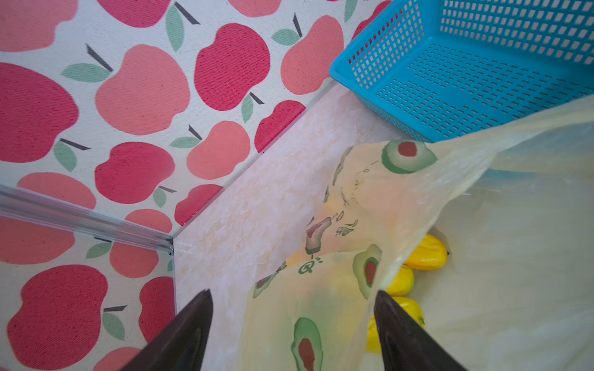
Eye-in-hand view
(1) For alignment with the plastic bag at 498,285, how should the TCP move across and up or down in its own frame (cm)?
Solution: right 24 centimetres, then down 12 centimetres
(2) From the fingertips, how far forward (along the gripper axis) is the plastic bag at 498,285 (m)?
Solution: 0.11 metres
